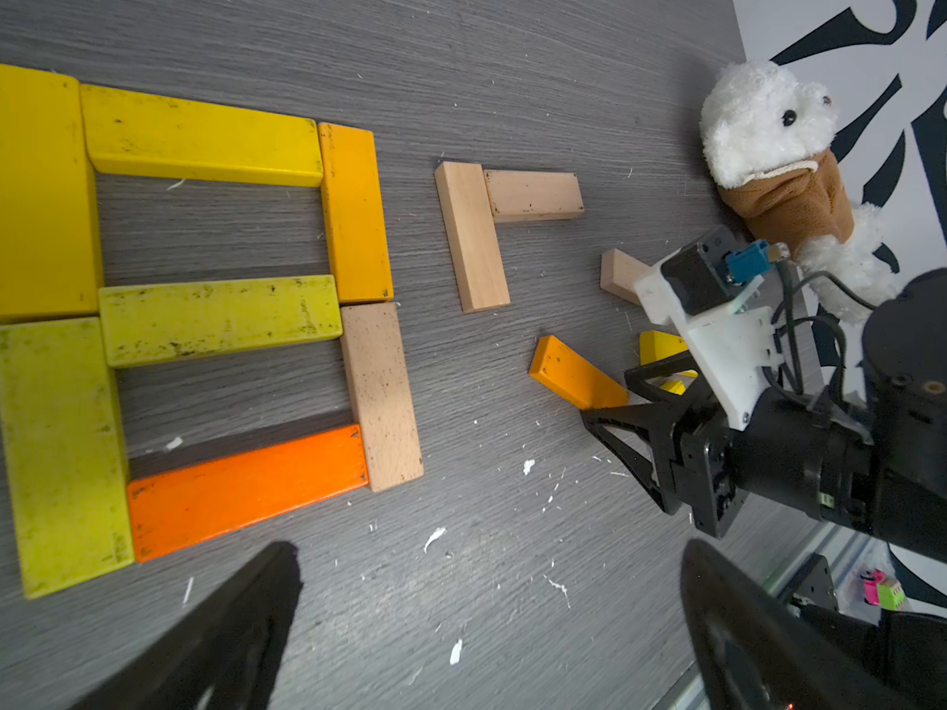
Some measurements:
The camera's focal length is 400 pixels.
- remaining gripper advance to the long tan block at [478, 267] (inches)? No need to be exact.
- 7 inches
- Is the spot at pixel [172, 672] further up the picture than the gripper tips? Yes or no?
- no
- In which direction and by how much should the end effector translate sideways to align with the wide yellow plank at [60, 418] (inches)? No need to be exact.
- 6 inches left
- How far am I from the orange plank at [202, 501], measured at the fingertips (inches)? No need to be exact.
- 5 inches
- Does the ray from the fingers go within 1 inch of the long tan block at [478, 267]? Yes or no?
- yes
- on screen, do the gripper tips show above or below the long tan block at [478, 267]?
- below
